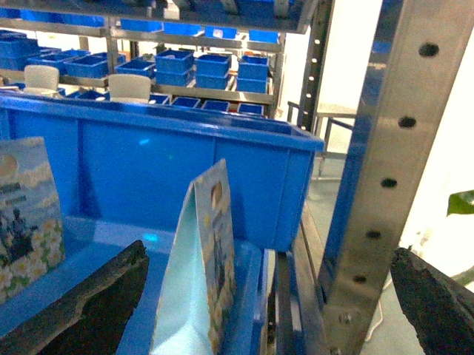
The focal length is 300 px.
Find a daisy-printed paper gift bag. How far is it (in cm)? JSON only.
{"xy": [32, 245], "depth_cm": 32.3}
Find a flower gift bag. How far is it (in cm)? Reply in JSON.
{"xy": [198, 288], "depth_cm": 24.0}
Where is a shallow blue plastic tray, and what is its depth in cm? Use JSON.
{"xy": [264, 140], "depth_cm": 38.0}
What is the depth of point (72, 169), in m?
0.421
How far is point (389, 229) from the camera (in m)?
0.253
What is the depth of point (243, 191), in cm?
41.0
